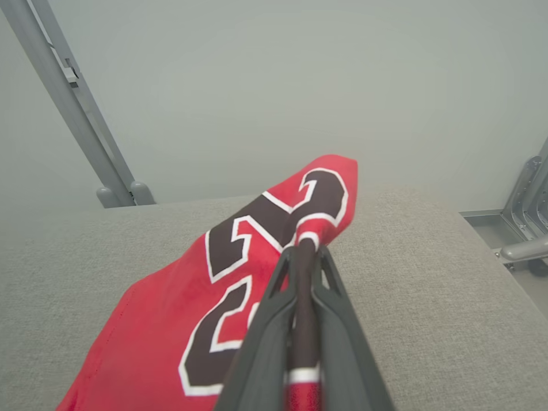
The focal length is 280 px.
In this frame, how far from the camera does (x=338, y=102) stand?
1.514 ft

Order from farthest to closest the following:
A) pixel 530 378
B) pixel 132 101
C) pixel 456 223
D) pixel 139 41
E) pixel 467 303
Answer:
pixel 132 101, pixel 139 41, pixel 456 223, pixel 467 303, pixel 530 378

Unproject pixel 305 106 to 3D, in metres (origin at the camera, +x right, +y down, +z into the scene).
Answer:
(0.051, -0.156, 0.459)

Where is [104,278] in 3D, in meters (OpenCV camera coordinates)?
(-0.167, 0.072, 0.288)

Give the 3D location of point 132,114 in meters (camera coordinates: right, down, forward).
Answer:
(-0.229, -0.146, 0.493)

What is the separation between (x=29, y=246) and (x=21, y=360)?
18.4 centimetres

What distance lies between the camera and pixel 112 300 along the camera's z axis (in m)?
0.259

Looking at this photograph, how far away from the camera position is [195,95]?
0.460 m

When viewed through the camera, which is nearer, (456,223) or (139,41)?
(456,223)

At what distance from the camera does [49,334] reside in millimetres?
237

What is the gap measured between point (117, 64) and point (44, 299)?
340 mm

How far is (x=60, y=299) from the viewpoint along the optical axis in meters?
0.270

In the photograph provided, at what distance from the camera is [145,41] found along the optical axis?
1.390 feet

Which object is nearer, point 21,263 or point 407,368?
point 407,368

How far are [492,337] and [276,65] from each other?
41.8 centimetres

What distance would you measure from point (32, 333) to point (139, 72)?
1.200 ft

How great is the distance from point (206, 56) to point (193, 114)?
0.089 m

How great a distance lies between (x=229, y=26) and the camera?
0.406 metres

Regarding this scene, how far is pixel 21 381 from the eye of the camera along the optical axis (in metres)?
0.204

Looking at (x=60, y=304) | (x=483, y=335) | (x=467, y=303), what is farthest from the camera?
(x=60, y=304)

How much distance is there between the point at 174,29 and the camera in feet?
1.357

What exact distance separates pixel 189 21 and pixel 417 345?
18.25 inches

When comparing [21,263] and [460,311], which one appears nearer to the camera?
[460,311]
